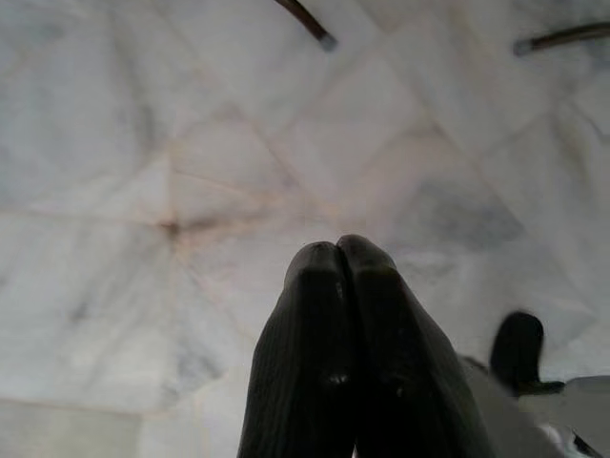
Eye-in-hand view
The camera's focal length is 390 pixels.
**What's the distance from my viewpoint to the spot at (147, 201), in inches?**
Somewhere near 26.6 in.

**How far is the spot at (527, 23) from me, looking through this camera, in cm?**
The spot at (527, 23) sits about 77.7 cm away.

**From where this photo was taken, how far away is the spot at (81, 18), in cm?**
The spot at (81, 18) sits about 82.9 cm away.

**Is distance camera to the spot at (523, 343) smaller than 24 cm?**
no

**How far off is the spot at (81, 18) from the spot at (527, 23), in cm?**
My estimate is 93.8 cm.

